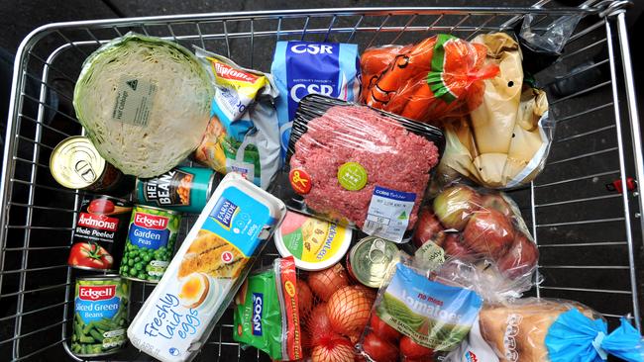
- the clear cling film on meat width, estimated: 20.0 cm
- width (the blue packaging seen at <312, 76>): 12.7 cm
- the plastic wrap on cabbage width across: 19.4 cm
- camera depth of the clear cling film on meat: 76.8 cm
